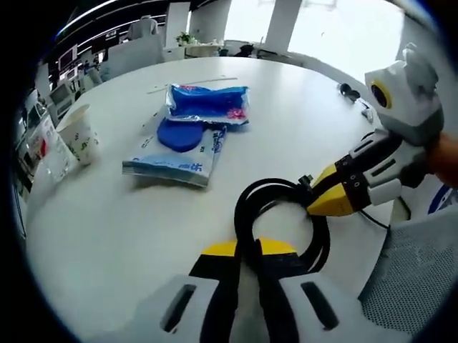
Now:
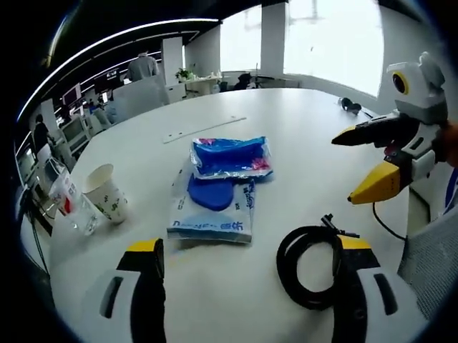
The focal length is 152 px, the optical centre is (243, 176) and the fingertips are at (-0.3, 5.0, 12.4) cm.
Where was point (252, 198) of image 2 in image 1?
[220, 143]
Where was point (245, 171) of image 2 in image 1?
[219, 117]
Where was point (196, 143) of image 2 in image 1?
[174, 87]
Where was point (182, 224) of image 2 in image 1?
[140, 161]
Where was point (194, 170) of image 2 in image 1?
[167, 112]
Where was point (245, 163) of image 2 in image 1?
[221, 111]
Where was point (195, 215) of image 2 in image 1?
[157, 154]
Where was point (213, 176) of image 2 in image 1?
[184, 119]
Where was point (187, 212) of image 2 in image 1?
[150, 151]
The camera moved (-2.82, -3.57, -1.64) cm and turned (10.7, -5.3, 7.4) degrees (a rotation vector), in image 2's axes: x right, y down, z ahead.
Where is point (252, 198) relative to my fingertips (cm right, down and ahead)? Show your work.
Match in image 1: (220, 143)
Lens distortion: small
Corrected for the turn = (220, 143) rotated by (-10.7, 5.3, -7.4) degrees = (232, 174)
Shift in y = 174 - 198 = -24 px
Pixels from centre = 174 - 176 = -2 px
Depth = (focal length · move down - pixels from centre · move ahead) / shift = (152 · (-3.57) - (-2) · (-1.64)) / (-24) = (-542.64 - 3.28) / (-24) = -545.92 / (-24) = 22.7 cm
Right of the camera = (x - centre x) · depth / focal length = (252 - 243) · 22.7 / 152 = 1.3 cm
Down from the camera = (y - centre y) · depth / focal length = (198 - 176) · 22.7 / 152 = 3.3 cm
Offset = (right, down, depth) - fingertips = (1.3, 3.3, 22.7) - (-0.3, 5.0, 12.4) = (1.6, -1.7, 10.3) cm
If I closed now, would that point be between the fingertips? no
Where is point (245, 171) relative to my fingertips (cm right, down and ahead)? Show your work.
Match in image 1: (219, 117)
Lens distortion: too large to triangulate
Depth by eye ≈ 25.5 cm
Right of the camera = (x - centre x) · depth / focal length = (245 - 243) · 25.5 / 152 = 0.3 cm
Down from the camera = (y - centre y) · depth / focal length = (171 - 176) · 25.5 / 152 = -0.8 cm
Offset = (right, down, depth) - fingertips = (0.3, -0.8, 25.5) - (-0.3, 5.0, 12.4) = (0.6, -5.8, 13.1) cm
If I closed now, would that point be between the fingertips? no
